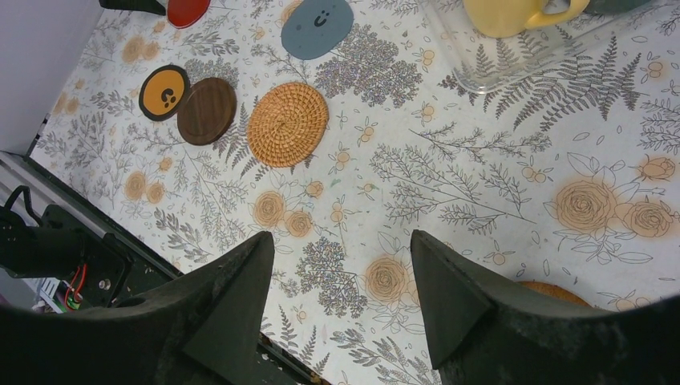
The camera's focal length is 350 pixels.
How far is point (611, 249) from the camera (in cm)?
25.9
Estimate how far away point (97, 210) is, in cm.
48.1
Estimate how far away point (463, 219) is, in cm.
30.2
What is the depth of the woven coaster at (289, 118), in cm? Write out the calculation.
True size ≈ 9.8 cm
Opposite edges: (267, 164), (307, 85)
Apparent size = √((307 − 267)² + (164 − 85)²) = 89 px
Distance from the camera = focal length × true size / apparent size = 350 × 9.8 / 89 = 38.5 cm
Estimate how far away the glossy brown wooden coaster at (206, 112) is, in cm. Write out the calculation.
True size ≈ 8.8 cm
Opposite edges: (190, 142), (224, 80)
Apparent size = √((224 − 190)² + (142 − 80)²) = 71 px
Distance from the camera = focal length × true size / apparent size = 350 × 8.8 / 71 = 43.4 cm
